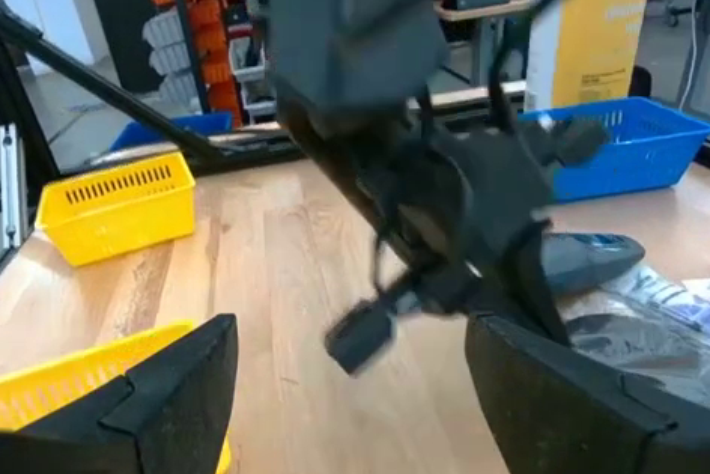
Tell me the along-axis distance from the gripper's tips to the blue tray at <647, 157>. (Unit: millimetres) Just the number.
330

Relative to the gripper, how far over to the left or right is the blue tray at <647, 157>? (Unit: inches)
right by 11.5

